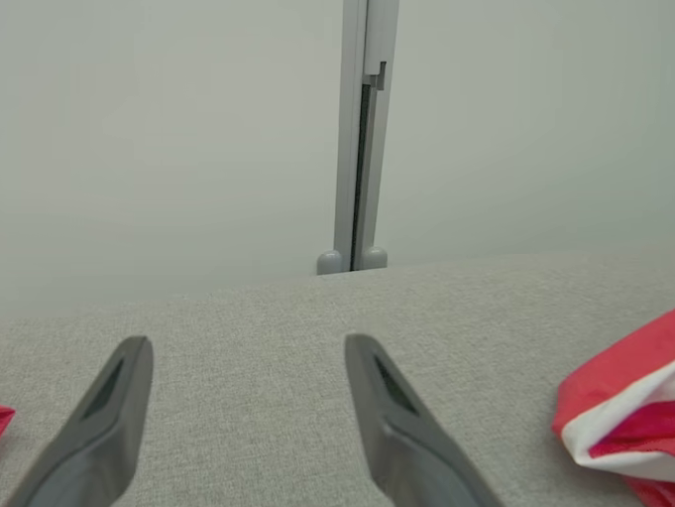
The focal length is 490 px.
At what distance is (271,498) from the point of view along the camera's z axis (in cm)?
20.9

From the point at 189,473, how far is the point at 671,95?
90.1cm

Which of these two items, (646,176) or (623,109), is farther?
(646,176)

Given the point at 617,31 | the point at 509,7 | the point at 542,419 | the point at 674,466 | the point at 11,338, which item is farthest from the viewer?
the point at 617,31

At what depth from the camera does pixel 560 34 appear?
738 mm

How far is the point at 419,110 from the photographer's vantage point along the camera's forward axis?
28.55 inches

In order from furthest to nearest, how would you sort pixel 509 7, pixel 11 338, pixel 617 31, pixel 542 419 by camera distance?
pixel 617 31 → pixel 509 7 → pixel 11 338 → pixel 542 419

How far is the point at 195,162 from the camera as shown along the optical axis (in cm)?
66.0

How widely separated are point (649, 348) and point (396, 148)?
0.51 meters

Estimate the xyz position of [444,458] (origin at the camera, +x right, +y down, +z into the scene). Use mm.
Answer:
(17, 32, 74)

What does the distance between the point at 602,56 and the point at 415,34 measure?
11.12 inches

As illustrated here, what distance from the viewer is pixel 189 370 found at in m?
0.29

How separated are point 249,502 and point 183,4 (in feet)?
1.88

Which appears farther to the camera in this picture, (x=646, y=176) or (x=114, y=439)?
(x=646, y=176)

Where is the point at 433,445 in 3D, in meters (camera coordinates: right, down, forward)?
(0.015, 0.030, 0.077)

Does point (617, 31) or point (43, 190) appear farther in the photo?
point (617, 31)

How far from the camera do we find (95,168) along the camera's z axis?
62.3 centimetres

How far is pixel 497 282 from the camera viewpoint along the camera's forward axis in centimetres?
42.2

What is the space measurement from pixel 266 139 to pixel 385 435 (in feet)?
2.08

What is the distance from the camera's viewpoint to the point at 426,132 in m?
0.74

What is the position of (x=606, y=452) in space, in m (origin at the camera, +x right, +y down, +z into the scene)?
(0.116, 0.087, 0.218)

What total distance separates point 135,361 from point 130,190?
621 mm

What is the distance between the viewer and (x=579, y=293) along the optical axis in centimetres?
40.4
